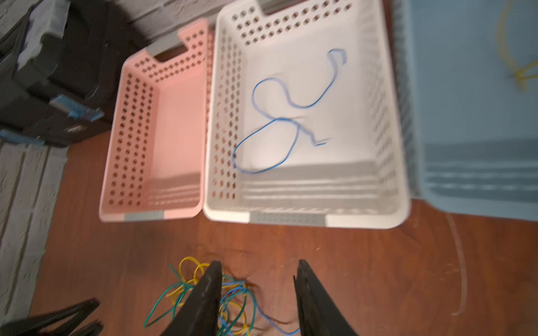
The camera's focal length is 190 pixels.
Question: In the left-right direction, how far is the white basket at column 363, row 222 from the fingers (mm)?
Answer: 90 mm right.

Question: Going 40 mm along the direction the fingers point: short of the white basket at column 363, row 222 still? True or false?
Answer: True.

